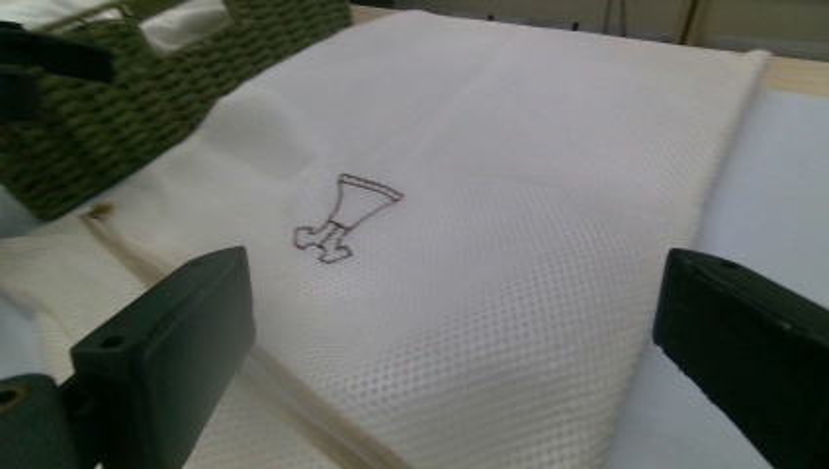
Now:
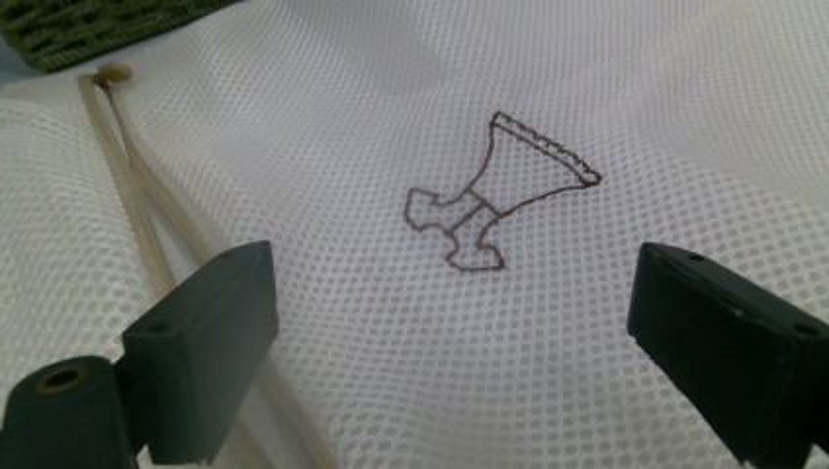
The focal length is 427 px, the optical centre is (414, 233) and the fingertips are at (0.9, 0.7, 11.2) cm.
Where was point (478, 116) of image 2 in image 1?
[330, 179]
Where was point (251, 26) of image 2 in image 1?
[187, 159]
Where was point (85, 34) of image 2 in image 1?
[74, 189]
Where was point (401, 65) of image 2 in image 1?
[283, 161]
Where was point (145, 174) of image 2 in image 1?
[135, 260]
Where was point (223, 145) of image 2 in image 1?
[181, 232]
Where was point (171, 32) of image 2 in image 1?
[132, 174]
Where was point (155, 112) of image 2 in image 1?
[133, 225]
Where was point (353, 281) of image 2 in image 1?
[268, 284]
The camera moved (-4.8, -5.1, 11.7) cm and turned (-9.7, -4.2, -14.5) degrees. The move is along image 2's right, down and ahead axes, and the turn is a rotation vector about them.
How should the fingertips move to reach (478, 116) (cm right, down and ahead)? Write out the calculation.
Match in image 1: (330, 179)
Lens distortion: small
With the camera's turn undone = (330, 179) rotated by (9.7, 4.2, 14.5) degrees = (385, 89)
Shift in x = 385 − 478 = -93 px
Pixels from centre = 385 − 414 = -29 px
Depth = (focal length × move right − pixels from centre × move ahead) / shift = (427 × (-4.8) − (-29) × 11.7) / (-93) = (-2049.6 − (-339.3)) / (-93) = -1710.3 / (-93) = 18.4 cm
Right of the camera = (x − centre x) × depth / focal length = (478 − 414) × 18.4 / 427 = 2.8 cm
Down from the camera = (y − centre y) × depth / focal length = (116 − 233) × 18.4 / 427 = -5.0 cm
From the fingertips = (right, down, depth) − fingertips = (2.8, -5.0, 18.4) − (0.9, 0.7, 11.2) = (1.9, -5.7, 7.2) cm
Would the fingertips close on that exact spot? no
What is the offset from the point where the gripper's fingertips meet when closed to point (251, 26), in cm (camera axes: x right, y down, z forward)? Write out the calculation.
Match in image 1: (187, 159)
Lens distortion: small
With the camera's turn undone = (187, 159) rotated by (9.7, 4.2, 14.5) degrees = (249, 33)
Shift in y = 33 − 26 = 7 px, too small to triangulate
Depth by eye ≈ 23.1 cm
Right of the camera ≈ -8.9 cm
Down from the camera ≈ -11.4 cm
From the fingertips = (right, down, depth) − fingertips = (-8.9, -11.4, 23.1) − (0.9, 0.7, 11.2) = (-9.8, -12.1, 11.9) cm
Would the fingertips close on that exact spot? no
